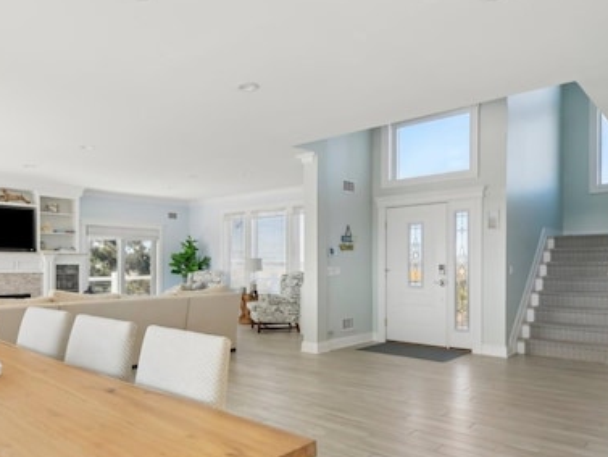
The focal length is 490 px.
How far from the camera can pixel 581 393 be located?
437cm

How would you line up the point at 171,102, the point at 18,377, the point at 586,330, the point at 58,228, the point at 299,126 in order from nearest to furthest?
the point at 18,377
the point at 171,102
the point at 299,126
the point at 586,330
the point at 58,228

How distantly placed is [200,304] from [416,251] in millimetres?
3114

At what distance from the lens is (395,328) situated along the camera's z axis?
690cm

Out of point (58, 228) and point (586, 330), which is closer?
point (586, 330)

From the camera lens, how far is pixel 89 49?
300cm

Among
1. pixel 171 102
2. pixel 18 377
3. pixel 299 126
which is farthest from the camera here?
pixel 299 126

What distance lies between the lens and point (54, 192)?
786 centimetres

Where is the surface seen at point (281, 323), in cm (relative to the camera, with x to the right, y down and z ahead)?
(-40, 158, 795)

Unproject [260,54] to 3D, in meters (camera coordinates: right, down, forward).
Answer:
(-0.30, -1.12, 3.25)

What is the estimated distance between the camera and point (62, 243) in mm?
8162

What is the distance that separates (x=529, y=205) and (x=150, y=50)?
5.82 m

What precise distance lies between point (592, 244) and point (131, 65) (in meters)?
6.97

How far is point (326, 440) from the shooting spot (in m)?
2.98

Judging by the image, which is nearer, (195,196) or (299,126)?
(299,126)

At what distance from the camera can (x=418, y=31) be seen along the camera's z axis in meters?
3.04

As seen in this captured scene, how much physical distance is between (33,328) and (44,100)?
2.44m

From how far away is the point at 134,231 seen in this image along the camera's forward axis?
32.2 feet

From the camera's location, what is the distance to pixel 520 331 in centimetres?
647

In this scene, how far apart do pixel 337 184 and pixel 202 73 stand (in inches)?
128

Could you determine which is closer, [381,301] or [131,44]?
[131,44]

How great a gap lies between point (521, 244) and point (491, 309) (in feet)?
3.71

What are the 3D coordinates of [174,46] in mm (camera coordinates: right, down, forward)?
(-817, -1129, 3046)
